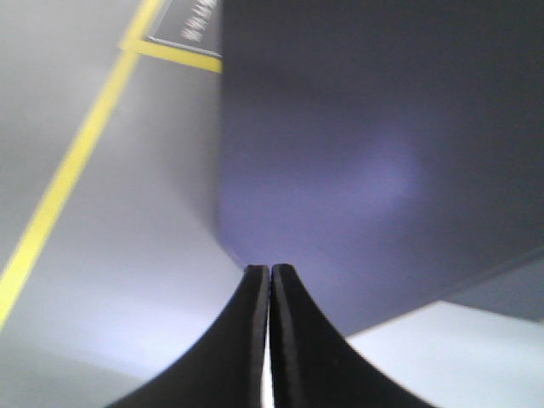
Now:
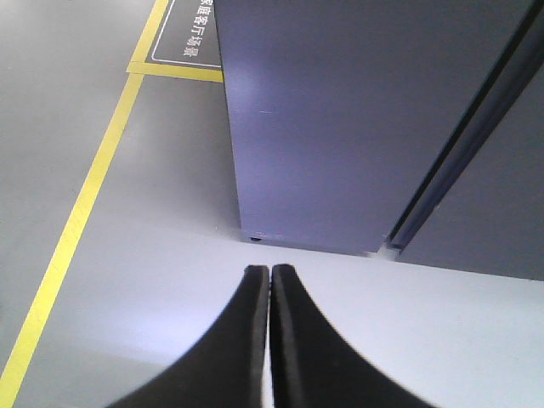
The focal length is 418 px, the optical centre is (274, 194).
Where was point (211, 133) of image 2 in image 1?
[203, 129]
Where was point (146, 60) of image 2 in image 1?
[142, 38]
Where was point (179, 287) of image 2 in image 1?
[152, 294]
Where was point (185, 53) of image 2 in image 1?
[185, 35]
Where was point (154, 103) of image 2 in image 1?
[145, 87]
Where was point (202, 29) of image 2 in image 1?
[209, 12]
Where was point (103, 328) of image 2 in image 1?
[66, 330]
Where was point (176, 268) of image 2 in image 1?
[150, 273]
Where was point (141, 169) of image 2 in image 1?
[124, 159]
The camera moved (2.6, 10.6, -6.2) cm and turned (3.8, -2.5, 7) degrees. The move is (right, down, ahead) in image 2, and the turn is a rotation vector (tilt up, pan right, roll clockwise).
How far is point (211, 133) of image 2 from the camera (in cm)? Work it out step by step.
In image 1: (203, 129)
Lens distortion: small
Without the rotation = (203, 129) rotated by (-3.8, 2.5, -7) degrees = (216, 165)
Parallax in y = 165 − 133 = 32 px
Pixels from centre = 165 − 194 = -29 px
Depth = (focal length × move down − pixels from centre × move ahead) ÷ parallax = (418 × 10.6 − (-29) × (-6.2)) ÷ 32 = (4430.8 − 179.8) ÷ 32 = 4251 ÷ 32 = 132.8 cm
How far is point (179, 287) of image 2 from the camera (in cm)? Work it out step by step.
In image 1: (152, 294)
Lens distortion: small
Without the rotation = (152, 294) rotated by (-3.8, 2.5, -7) degrees = (184, 336)
Parallax in y = 336 − 287 = 49 px
Pixels from centre = 336 − 194 = 142 px
Depth = (focal length × move down − pixels from centre × move ahead) ÷ parallax = (418 × 10.6 − 142 × (-6.2)) ÷ 49 = (4430.8 − (-880.4)) ÷ 49 = 5311.2 ÷ 49 = 108.4 cm
